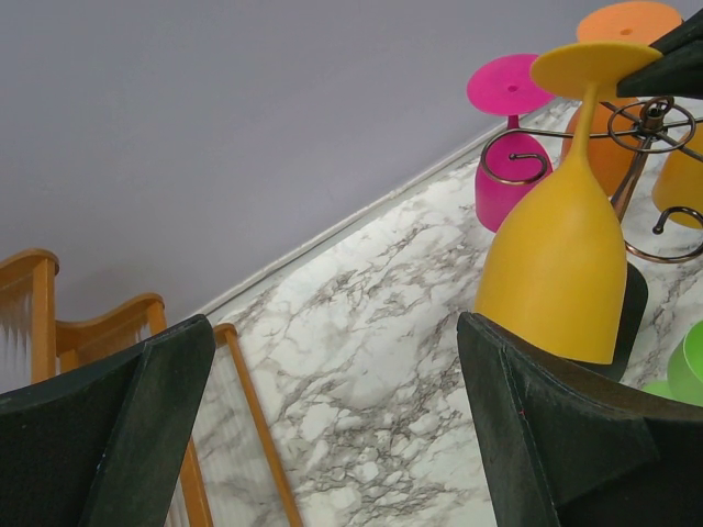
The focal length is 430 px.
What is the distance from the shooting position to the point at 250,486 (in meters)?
0.560

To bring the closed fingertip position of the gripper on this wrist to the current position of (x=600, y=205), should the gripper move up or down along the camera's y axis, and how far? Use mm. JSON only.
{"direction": "up", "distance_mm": 53}

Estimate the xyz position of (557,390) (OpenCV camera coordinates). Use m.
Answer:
(0.038, 0.023, 0.081)

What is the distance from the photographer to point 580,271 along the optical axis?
0.225 metres

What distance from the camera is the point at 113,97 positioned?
18.88 inches

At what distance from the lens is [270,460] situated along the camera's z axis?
0.547m

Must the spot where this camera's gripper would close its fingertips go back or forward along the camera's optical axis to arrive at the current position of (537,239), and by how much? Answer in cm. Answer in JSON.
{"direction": "forward", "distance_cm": 8.4}

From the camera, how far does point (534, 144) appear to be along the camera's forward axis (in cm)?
40.1

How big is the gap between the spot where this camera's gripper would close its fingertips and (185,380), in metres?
0.051

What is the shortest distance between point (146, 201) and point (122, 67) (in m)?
0.174

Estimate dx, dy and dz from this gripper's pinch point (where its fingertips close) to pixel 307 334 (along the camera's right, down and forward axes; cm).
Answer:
(-6.8, 8.2, 52.0)

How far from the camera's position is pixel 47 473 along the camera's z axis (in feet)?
0.224

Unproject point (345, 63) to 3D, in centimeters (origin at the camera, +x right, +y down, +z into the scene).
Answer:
(-1.4, -28.6, 59.4)

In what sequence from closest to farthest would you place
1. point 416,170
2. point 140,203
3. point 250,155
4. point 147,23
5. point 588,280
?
point 588,280, point 147,23, point 140,203, point 250,155, point 416,170

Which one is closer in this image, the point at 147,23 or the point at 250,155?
the point at 147,23

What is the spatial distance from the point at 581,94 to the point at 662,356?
412 mm

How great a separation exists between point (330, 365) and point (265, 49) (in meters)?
0.430

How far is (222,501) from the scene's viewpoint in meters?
0.558

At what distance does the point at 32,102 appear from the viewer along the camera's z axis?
0.445 metres

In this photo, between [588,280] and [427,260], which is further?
[427,260]

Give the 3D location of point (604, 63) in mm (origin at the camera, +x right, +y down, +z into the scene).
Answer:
(138, -114, 235)

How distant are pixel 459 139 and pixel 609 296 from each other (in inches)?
24.86

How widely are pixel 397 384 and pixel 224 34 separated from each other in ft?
1.599

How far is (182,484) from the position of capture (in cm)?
41.9

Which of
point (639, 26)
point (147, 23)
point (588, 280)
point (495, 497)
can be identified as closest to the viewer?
point (495, 497)

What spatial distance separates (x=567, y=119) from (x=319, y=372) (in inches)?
24.98

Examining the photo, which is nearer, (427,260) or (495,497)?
(495,497)
